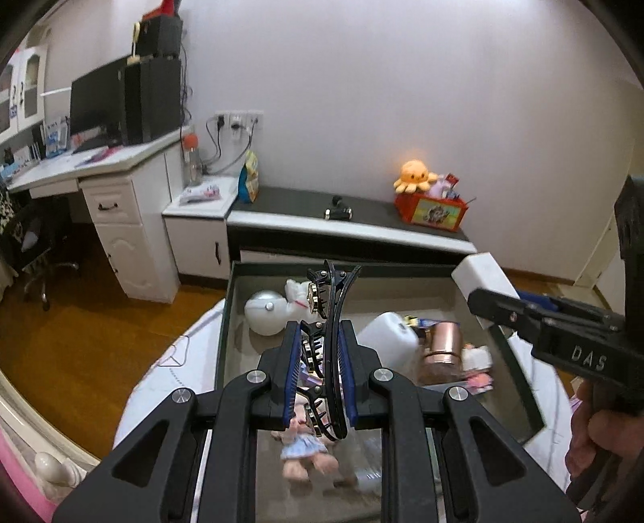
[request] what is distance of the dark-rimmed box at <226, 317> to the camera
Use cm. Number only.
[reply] 19.3
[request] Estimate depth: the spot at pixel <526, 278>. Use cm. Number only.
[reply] 162.5
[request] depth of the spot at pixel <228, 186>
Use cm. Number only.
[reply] 107.0
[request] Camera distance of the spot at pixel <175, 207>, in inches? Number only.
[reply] 36.3
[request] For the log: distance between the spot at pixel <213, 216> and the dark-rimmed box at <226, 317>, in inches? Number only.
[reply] 32.4
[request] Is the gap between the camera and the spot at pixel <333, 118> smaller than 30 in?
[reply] no
